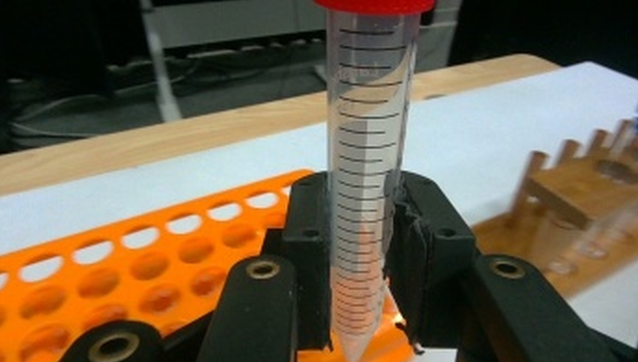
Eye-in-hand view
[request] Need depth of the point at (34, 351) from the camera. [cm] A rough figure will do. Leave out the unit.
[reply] 16
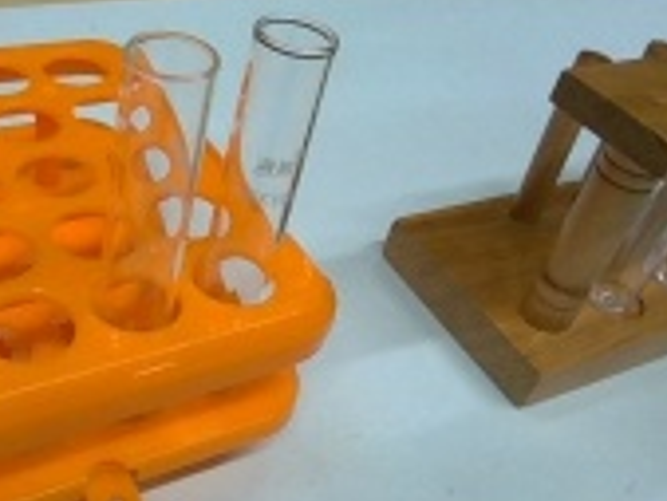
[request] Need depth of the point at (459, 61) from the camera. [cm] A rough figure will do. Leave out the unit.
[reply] 40
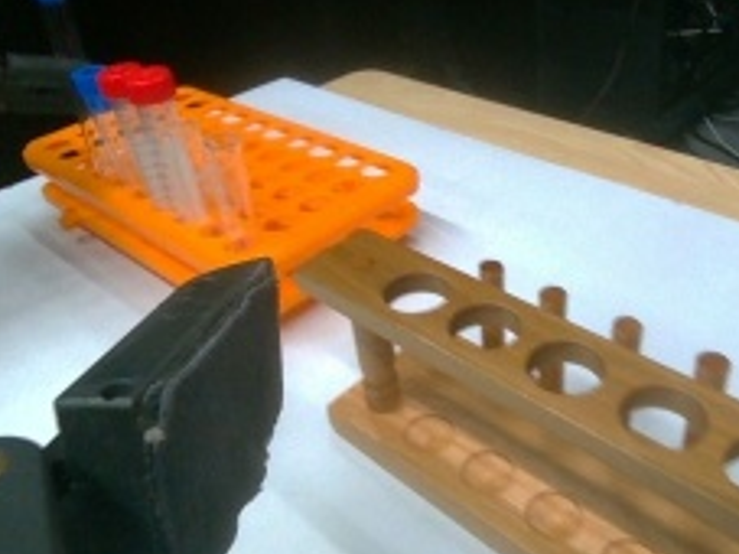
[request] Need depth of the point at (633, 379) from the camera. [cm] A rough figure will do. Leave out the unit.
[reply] 19
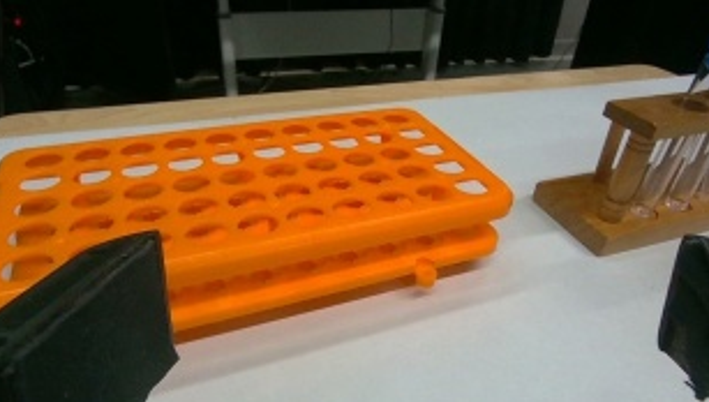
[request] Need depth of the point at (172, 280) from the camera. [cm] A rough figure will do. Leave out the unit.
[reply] 20
